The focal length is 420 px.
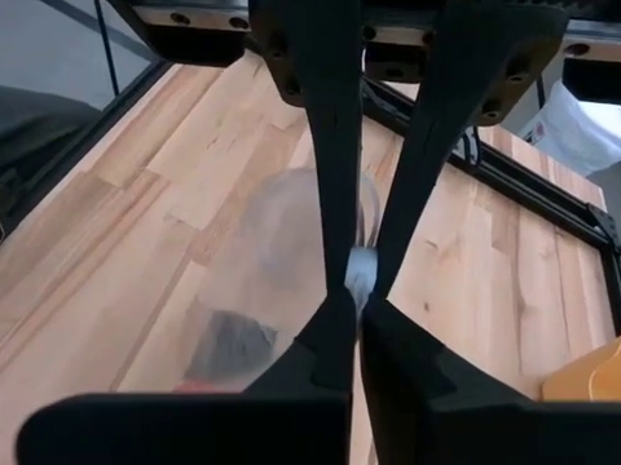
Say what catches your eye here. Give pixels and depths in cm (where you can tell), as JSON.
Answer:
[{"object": "black roll", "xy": [233, 342], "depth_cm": 37.3}, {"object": "bag", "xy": [278, 246]}]

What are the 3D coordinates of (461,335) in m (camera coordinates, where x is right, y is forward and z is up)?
(0.177, 0.486, -0.121)

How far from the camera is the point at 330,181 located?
11.3 cm

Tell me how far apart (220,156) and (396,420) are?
0.446 metres

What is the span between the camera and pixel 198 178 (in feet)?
1.499

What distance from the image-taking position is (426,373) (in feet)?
0.206

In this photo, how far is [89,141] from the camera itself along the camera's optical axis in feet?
1.412

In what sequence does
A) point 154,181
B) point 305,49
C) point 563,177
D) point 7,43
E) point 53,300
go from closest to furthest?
1. point 305,49
2. point 53,300
3. point 154,181
4. point 563,177
5. point 7,43

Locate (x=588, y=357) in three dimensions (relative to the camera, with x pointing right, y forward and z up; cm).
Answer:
(30.2, 44.4, -13.6)

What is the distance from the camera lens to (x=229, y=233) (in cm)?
43.8

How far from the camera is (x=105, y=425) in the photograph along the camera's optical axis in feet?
0.113

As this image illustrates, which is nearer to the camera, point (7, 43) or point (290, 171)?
point (290, 171)

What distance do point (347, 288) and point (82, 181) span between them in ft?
1.257

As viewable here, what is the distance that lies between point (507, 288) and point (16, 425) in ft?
1.782

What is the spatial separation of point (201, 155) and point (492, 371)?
415 mm

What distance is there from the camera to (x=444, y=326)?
1.582 feet

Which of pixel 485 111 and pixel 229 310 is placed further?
pixel 229 310

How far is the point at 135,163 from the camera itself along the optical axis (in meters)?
0.437
